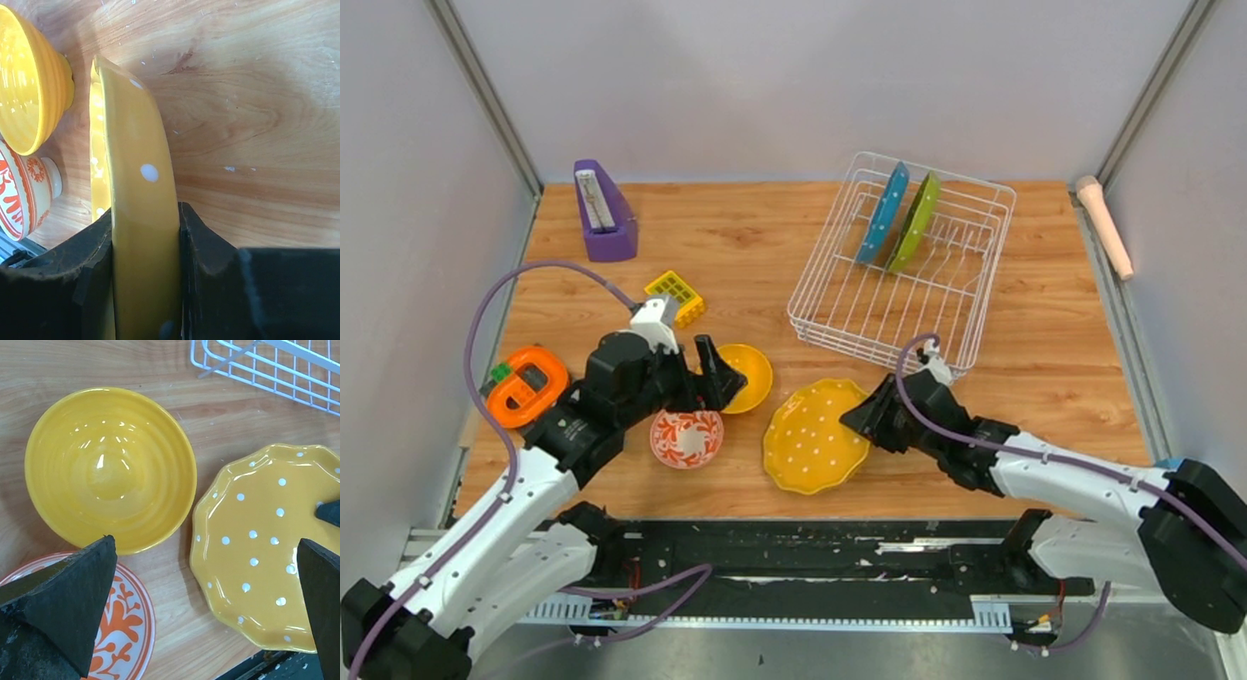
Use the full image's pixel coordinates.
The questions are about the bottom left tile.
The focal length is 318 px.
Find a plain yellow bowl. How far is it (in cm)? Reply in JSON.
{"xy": [110, 467], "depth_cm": 26.0}
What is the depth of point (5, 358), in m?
0.25
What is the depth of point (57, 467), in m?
0.23
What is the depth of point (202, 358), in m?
0.34
